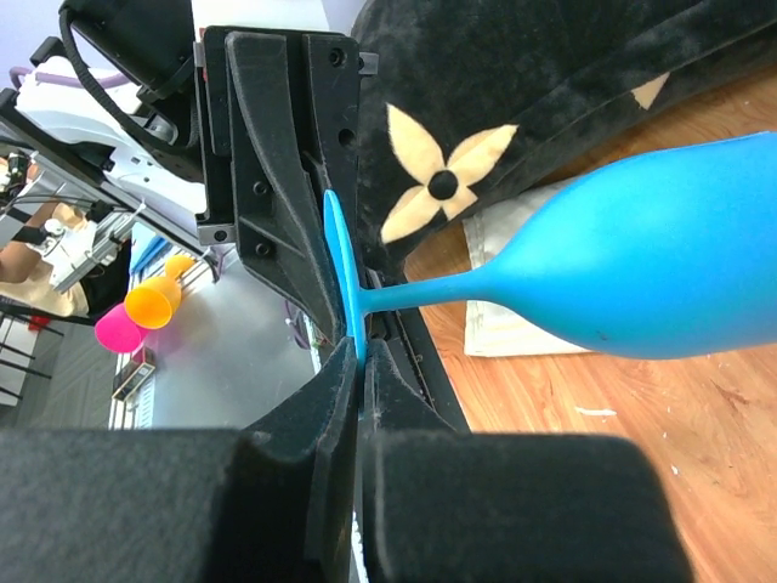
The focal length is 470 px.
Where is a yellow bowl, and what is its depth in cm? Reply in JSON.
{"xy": [152, 304], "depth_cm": 85.1}
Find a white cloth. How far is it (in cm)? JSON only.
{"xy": [494, 333], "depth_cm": 47.5}
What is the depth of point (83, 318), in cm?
146.3
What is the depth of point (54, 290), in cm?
137.8
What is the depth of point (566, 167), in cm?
53.8
